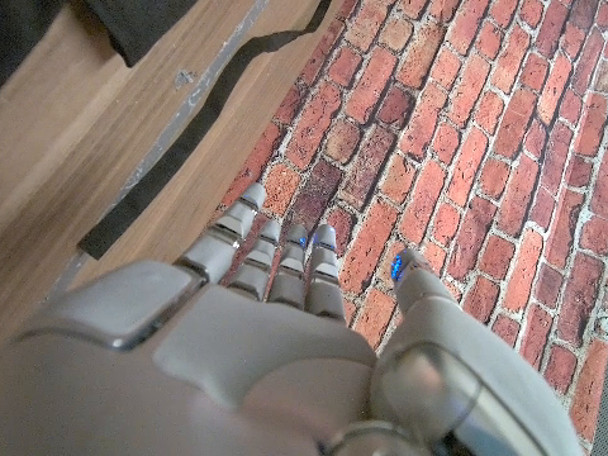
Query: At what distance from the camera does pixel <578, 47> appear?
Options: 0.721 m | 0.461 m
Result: 0.721 m
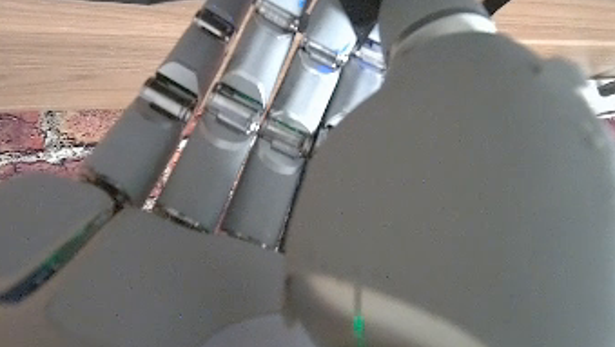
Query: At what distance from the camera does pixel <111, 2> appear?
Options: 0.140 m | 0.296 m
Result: 0.296 m
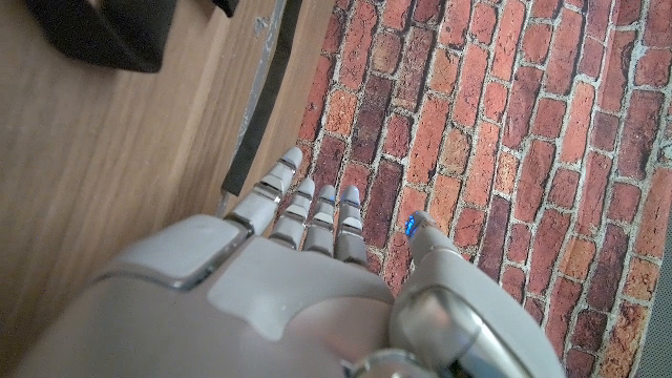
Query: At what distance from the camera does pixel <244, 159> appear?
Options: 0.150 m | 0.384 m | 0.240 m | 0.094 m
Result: 0.240 m
